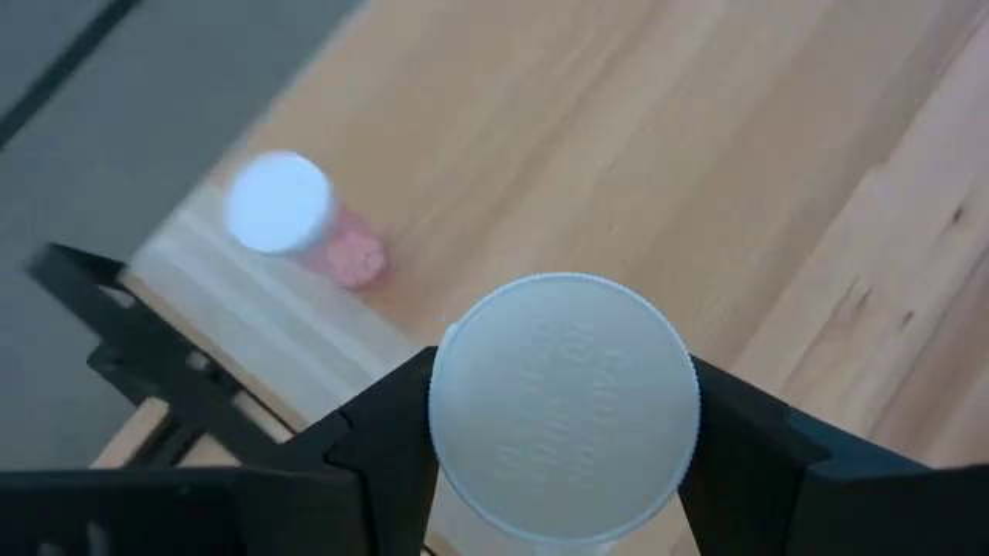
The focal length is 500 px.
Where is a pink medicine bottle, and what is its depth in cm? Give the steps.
Pixel: (289, 221)
Edges: (294, 258), (327, 177)
Apparent size = √((327 - 294)² + (258 - 177)²) = 87 px
Real size ≈ 2.2 cm
Distance = focal length × real size / apparent size = 500 × 2.2 / 87 = 12.6 cm
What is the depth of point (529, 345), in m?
0.082
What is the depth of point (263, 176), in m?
0.123
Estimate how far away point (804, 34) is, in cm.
18.7
